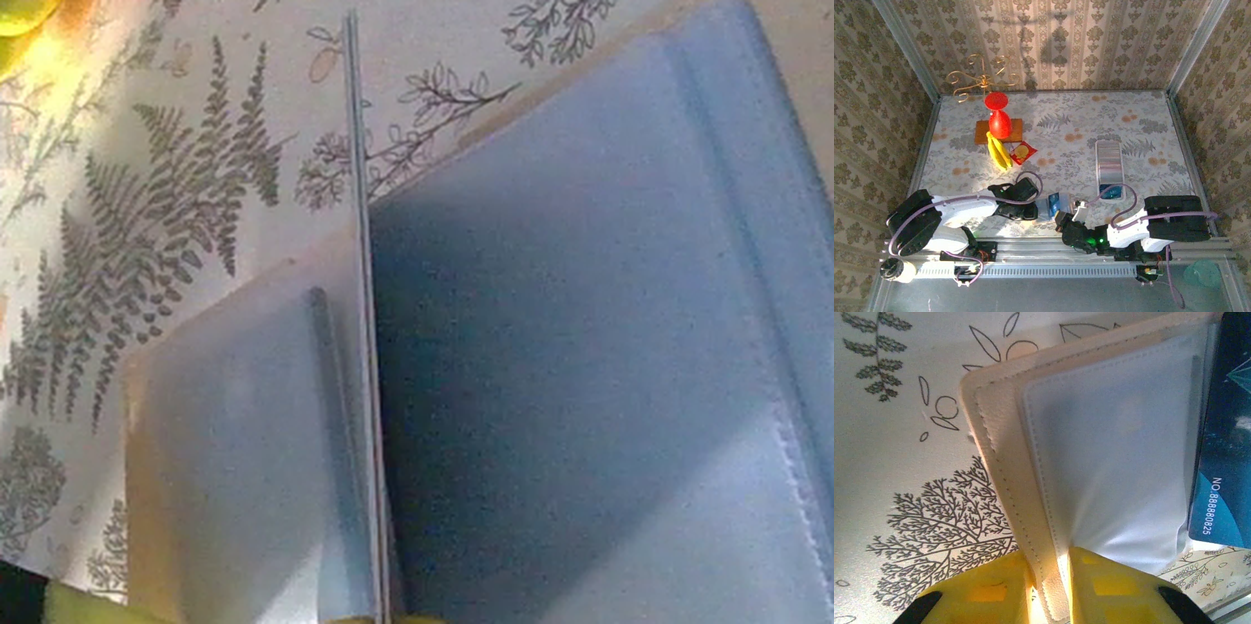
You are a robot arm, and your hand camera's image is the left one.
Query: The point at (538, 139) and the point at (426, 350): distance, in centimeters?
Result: I'd say 3.6 centimeters.
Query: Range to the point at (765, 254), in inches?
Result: 4.0 inches, roughly.
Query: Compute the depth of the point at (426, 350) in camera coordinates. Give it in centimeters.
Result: Depth: 13.4 centimeters.
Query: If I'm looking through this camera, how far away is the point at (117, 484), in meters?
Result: The point at (117, 484) sits about 0.213 meters away.
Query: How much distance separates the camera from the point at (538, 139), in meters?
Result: Roughly 0.131 meters.
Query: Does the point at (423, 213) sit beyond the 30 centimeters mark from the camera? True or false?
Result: False.
